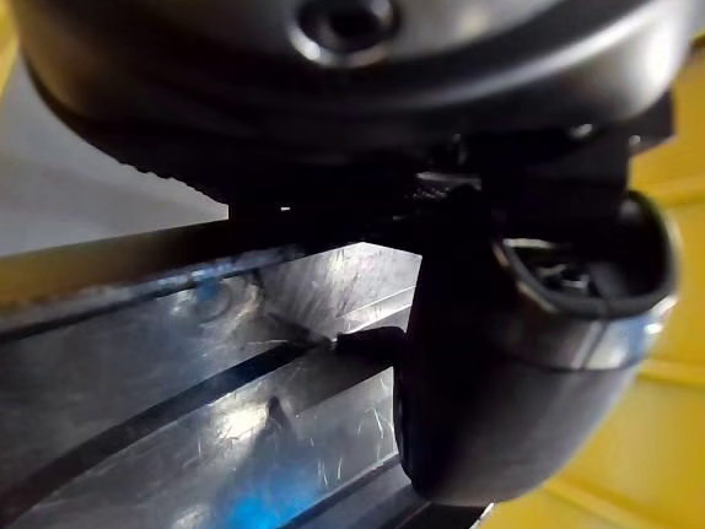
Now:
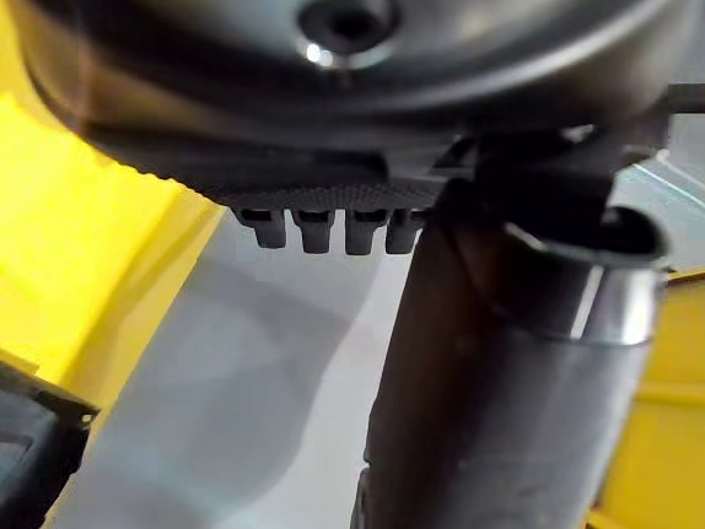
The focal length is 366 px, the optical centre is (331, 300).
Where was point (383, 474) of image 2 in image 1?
on the gripper
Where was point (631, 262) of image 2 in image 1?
on the gripper
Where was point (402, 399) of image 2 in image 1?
on the gripper
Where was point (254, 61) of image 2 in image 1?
on the gripper
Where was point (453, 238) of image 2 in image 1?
on the gripper
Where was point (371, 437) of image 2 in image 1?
on the gripper
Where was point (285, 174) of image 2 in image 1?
on the gripper
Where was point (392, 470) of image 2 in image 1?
on the gripper
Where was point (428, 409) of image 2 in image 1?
on the gripper
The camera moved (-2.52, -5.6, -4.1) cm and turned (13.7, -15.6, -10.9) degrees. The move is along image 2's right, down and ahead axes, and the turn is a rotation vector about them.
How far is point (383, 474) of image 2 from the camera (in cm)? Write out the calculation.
Match in image 1: it moves with the camera, so can't triangulate
Depth ≈ 6.6 cm
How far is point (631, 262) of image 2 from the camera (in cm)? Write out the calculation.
Match in image 1: it moves with the camera, so can't triangulate
Depth ≈ 4.1 cm
